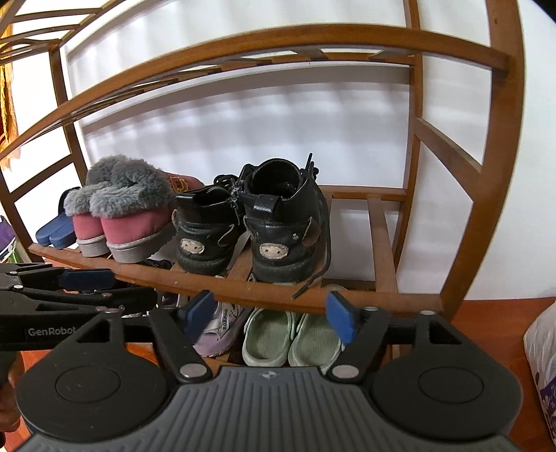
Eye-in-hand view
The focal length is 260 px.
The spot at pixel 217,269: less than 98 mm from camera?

No.

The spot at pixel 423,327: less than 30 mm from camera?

No.

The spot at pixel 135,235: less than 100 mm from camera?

No.

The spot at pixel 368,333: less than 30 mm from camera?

No.

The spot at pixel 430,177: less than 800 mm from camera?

Yes.

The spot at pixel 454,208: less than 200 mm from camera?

No.

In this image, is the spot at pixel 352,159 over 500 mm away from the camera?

No.

